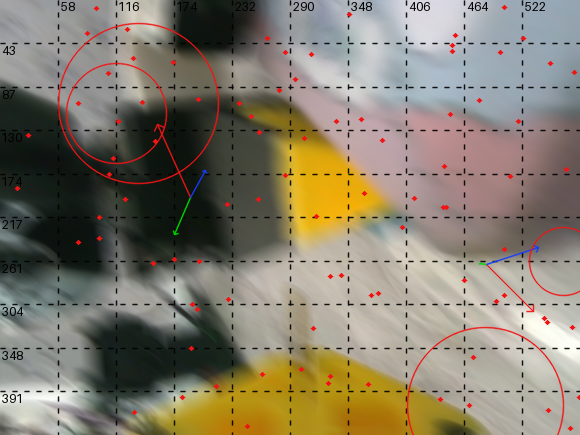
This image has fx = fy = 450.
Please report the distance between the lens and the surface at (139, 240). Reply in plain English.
The surface at (139, 240) lies at roughly 17.0 cm from the camera.

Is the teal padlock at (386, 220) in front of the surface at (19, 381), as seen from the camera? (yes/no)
Yes.

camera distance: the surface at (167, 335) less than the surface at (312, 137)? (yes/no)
No.

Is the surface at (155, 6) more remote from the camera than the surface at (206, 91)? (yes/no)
No.

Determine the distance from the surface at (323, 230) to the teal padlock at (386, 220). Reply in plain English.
The actual distance between the surface at (323, 230) and the teal padlock at (386, 220) is close to 2.3 cm.

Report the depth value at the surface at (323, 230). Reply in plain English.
The distance from the camera to the surface at (323, 230) comes out to 14.3 cm.

